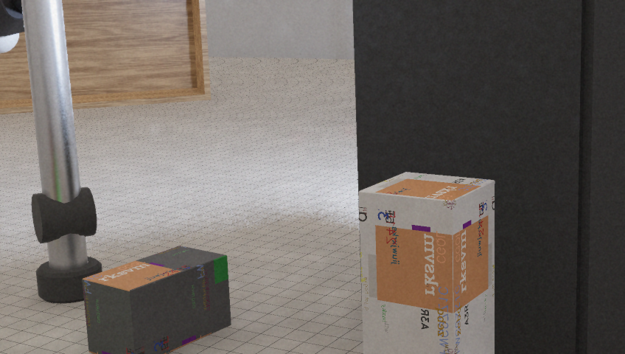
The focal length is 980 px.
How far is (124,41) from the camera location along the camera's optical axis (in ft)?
9.257

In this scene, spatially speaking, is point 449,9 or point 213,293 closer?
point 449,9

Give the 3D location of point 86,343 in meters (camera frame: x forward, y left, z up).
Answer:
(0.967, 0.223, -0.164)

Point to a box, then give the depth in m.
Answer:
[157,302], 0.915 m

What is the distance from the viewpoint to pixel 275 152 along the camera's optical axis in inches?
75.79

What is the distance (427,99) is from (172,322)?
320 millimetres

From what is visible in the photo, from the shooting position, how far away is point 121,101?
2682 mm

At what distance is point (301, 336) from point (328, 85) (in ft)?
6.728

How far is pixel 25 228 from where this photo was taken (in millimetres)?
1415

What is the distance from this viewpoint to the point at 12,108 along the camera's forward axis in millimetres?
2618

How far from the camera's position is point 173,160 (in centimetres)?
188.4

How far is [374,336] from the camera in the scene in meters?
0.713

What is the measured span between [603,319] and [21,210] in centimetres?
103.1

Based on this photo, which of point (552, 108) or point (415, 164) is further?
point (415, 164)

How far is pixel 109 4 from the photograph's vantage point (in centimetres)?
279.1

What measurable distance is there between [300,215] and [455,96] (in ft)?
1.995

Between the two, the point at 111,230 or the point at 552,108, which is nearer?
the point at 552,108

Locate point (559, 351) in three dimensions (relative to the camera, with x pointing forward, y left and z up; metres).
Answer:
(0.775, -0.196, -0.138)
